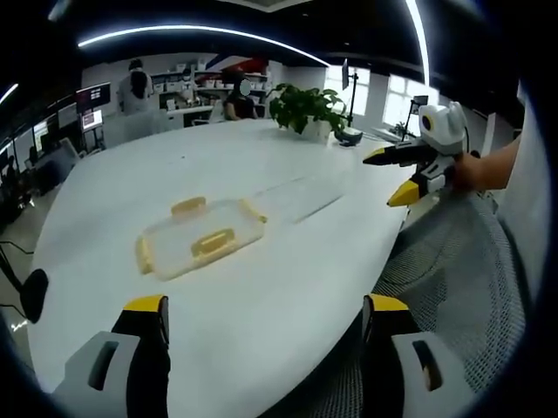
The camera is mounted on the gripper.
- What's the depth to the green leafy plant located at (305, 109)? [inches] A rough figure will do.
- Approx. 28 inches
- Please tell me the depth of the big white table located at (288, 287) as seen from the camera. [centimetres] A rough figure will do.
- Approx. 20 centimetres
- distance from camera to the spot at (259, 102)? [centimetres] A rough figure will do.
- Approx. 514 centimetres
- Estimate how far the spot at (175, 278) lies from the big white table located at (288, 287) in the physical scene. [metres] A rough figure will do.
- Approx. 0.14 metres
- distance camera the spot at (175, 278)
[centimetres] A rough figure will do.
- Approx. 19 centimetres
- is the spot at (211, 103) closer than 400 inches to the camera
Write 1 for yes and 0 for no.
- 1
